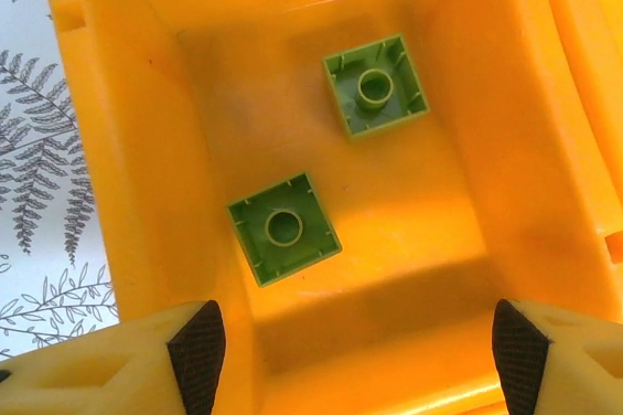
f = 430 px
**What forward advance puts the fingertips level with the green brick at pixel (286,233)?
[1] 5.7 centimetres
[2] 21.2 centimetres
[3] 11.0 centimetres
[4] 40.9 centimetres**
1

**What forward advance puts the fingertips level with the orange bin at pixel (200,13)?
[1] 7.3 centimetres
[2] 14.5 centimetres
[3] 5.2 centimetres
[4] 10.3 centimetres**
4

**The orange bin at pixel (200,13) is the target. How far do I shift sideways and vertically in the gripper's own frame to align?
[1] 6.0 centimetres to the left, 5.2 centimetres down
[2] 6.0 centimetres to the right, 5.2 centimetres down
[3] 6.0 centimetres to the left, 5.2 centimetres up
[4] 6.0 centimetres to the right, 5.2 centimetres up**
3

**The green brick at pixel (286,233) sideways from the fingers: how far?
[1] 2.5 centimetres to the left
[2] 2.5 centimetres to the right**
1

